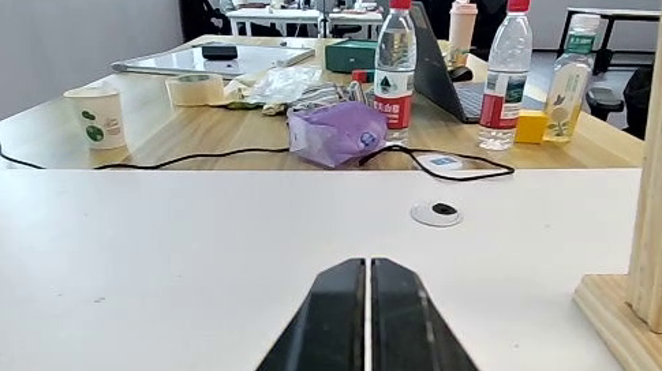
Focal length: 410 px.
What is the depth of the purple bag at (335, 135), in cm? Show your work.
Physical size ≈ 14.3 cm
Edge pixels: (291, 143), (385, 126)
Size in the image = √((385 − 291)² + (143 − 126)²) = 96 px
Depth = focal length × physical size ÷ size in the image = 410 × 14.3 ÷ 96 = 61.1 cm
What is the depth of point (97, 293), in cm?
32.1
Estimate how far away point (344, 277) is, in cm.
8.4
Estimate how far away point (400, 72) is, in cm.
63.0
